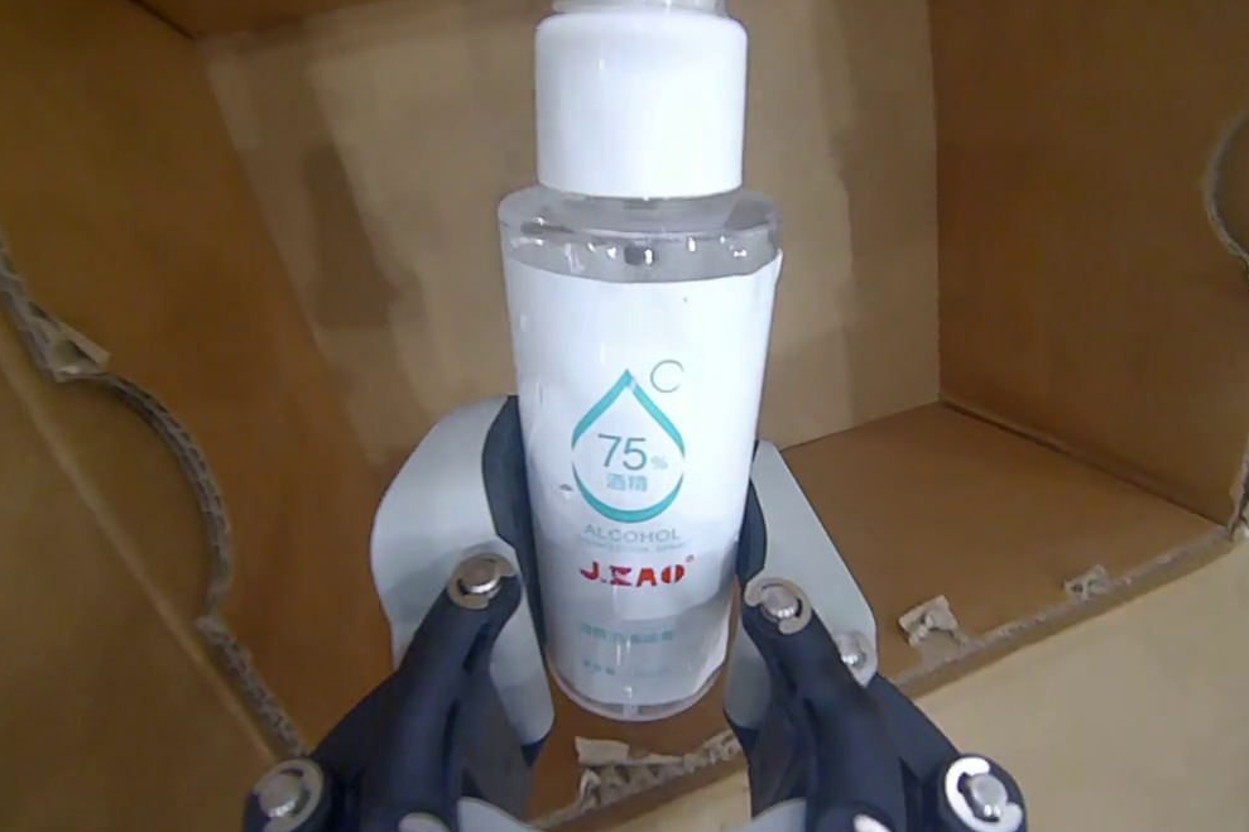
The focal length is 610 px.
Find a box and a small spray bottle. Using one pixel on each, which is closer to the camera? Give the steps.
Box: pixel (1108, 126), depth ≈ 19.9 cm
Small spray bottle: pixel (642, 270), depth ≈ 8.0 cm
Depths: 8.0 < 19.9
Answer: small spray bottle
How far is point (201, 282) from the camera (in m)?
0.148
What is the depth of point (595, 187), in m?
0.080
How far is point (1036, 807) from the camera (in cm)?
17.8
